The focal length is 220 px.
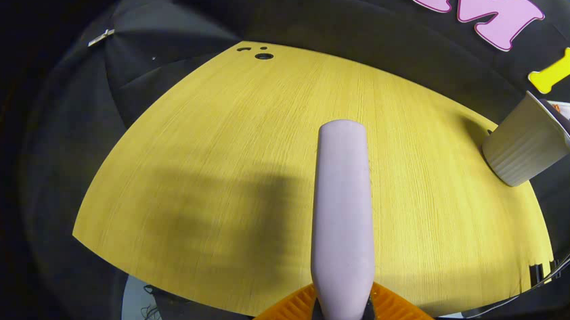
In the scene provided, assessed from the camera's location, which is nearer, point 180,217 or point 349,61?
point 180,217

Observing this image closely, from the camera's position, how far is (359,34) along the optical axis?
517mm

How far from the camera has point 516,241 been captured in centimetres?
23.6

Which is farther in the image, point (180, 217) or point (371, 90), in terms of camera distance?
point (371, 90)

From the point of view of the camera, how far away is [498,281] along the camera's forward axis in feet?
0.601

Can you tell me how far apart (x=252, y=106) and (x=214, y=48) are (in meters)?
0.466

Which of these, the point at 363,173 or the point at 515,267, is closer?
the point at 363,173

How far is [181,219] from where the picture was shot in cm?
25.4

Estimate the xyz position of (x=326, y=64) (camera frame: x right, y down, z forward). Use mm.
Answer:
(102, -318, 569)

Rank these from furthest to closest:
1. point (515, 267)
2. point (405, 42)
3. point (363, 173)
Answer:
point (405, 42)
point (515, 267)
point (363, 173)

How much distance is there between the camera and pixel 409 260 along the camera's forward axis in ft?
0.752

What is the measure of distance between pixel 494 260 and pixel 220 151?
0.543 metres

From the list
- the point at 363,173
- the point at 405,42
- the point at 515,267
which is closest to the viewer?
the point at 363,173

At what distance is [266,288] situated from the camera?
0.206 metres

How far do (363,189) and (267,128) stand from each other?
0.907ft

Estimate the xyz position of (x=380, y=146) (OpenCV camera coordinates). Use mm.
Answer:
(172, -32, 368)

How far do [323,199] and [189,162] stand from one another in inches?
10.21

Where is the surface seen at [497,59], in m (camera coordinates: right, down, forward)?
(0.601, -0.406, 0.352)

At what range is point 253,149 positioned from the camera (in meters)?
0.336

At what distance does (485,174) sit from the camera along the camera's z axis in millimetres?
360

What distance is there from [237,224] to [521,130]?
0.637 m

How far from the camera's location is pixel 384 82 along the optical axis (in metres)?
0.550

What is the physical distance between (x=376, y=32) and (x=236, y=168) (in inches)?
22.37
